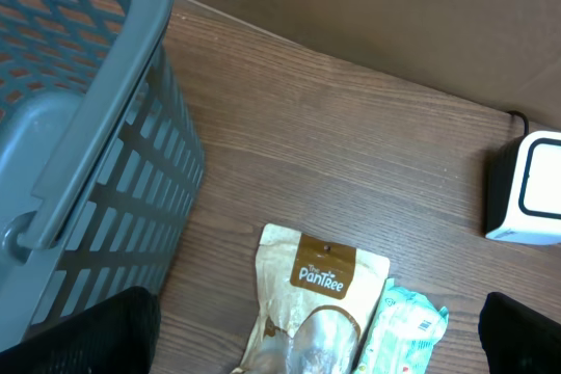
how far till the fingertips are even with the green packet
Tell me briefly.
Something like 0.198 metres.

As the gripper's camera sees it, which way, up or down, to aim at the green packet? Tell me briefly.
Down.

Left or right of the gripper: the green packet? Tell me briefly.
I'm going with right.

